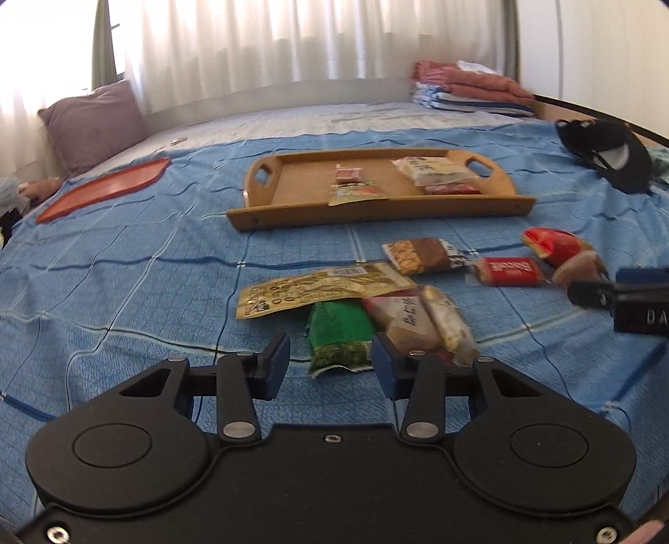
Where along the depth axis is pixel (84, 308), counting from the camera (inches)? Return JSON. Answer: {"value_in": 9.0}
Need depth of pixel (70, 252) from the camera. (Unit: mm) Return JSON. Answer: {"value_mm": 332}
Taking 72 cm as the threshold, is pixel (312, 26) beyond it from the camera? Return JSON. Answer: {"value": true}
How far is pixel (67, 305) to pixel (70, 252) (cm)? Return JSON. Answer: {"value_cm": 15.4}
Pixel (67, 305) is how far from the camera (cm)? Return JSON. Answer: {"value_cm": 23.4}
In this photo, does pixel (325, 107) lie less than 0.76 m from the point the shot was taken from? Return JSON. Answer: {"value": false}
